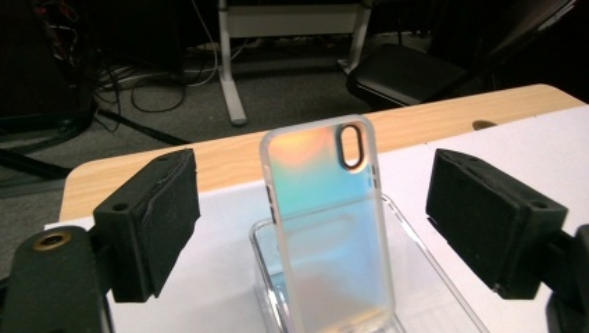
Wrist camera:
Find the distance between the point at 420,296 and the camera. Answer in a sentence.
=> The range from the camera to the point at 420,296 is 19.9 cm.
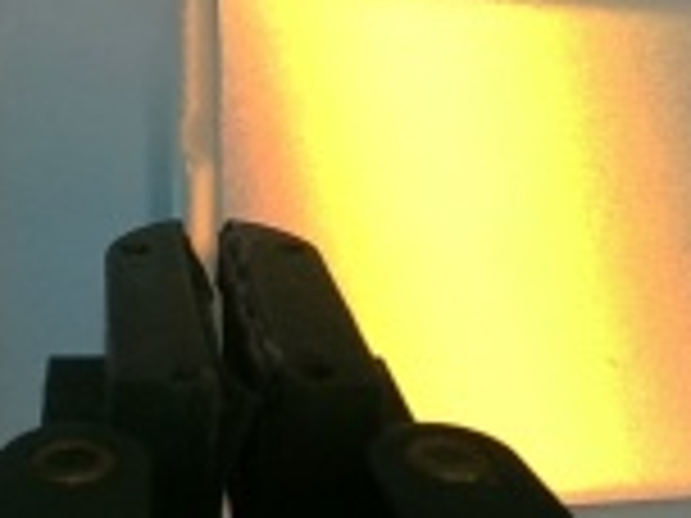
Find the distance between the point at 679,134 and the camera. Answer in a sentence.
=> The range from the camera to the point at 679,134 is 12.5 cm.
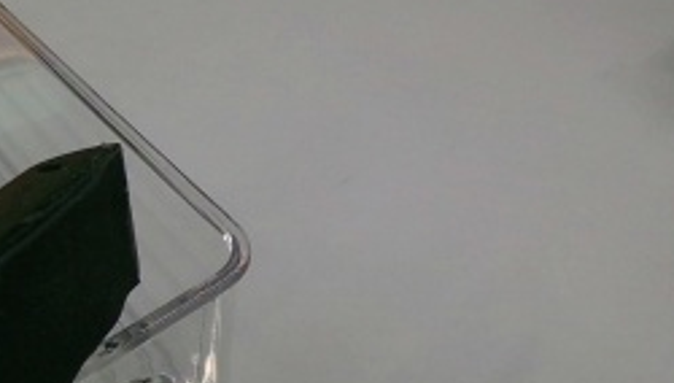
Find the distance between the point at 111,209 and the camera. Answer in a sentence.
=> The range from the camera to the point at 111,209 is 8.7 cm.
